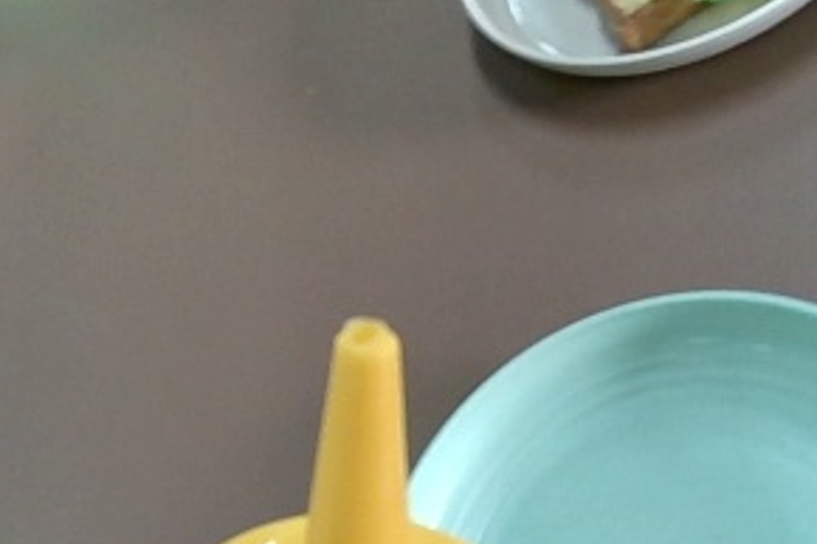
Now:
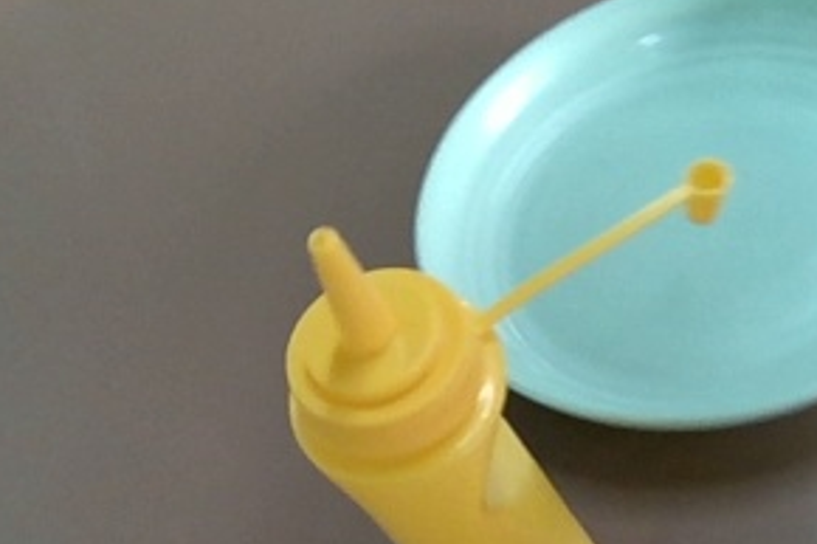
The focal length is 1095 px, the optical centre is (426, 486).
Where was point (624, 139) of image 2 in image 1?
[579, 498]
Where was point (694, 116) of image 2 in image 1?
[649, 464]
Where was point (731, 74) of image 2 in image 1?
[678, 409]
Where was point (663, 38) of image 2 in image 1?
[597, 375]
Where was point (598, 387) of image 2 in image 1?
out of view
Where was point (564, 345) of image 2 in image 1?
out of view
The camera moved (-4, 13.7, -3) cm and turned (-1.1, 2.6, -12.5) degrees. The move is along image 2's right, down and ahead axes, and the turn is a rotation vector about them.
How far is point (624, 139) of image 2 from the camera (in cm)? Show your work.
In image 1: (579, 498)
Lens distortion: small
Corrected for the turn = (579, 498) rotated by (1.1, -2.6, 12.5) degrees = (525, 504)
Parallax in y = 504 - 139 = 365 px
Pixels from centre = 504 - 486 = 18 px
Depth = (focal length · move down - pixels from centre · move ahead) / parallax = (1095 · 13.7 - 18 · (-3)) / 365 = (15001.5 - (-54)) / 365 = 15055.5 / 365 = 41.2 cm
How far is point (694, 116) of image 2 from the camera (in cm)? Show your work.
In image 1: (649, 464)
Lens distortion: small
Corrected for the turn = (649, 464) rotated by (1.1, -2.6, 12.5) degrees = (600, 486)
Parallax in y = 486 - 116 = 370 px
Pixels from centre = 486 - 486 = 0 px
Depth = (focal length · move down - pixels from centre · move ahead) / parallax = (1095 · 13.7 - 0 · (-3)) / 370 = (15001.5 - 0) / 370 = 15001.5 / 370 = 40.5 cm
